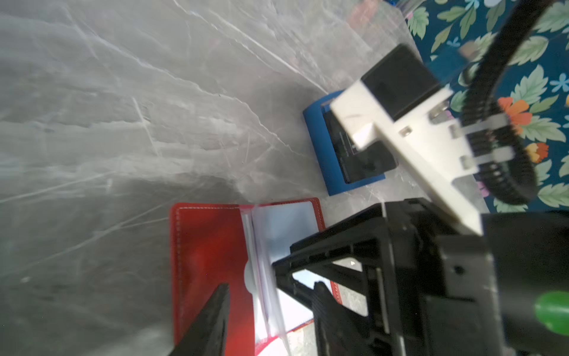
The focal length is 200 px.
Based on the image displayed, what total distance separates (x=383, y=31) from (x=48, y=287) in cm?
63.3

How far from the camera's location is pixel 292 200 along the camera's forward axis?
0.674 feet

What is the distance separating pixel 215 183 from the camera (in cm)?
17.6

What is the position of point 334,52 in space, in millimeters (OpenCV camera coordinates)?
(100, -197, 329)

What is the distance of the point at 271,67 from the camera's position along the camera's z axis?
9.81 inches

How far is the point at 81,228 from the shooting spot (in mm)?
128

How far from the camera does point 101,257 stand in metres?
0.128

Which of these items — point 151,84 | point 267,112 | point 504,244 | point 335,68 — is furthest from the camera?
point 335,68

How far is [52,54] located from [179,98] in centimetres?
8.7

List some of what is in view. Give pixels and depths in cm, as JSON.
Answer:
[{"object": "small blue stand", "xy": [320, 144], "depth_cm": 23.6}, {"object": "red card holder", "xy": [209, 240], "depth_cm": 15.7}]

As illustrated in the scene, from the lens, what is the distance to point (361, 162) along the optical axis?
0.718 ft

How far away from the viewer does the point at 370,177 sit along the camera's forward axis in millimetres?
214

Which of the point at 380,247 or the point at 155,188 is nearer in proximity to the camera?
the point at 380,247

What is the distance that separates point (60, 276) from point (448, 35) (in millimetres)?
806

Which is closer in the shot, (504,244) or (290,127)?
(504,244)

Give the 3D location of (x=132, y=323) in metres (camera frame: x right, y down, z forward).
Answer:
(-0.090, 0.086, 0.126)

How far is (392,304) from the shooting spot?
0.088 m
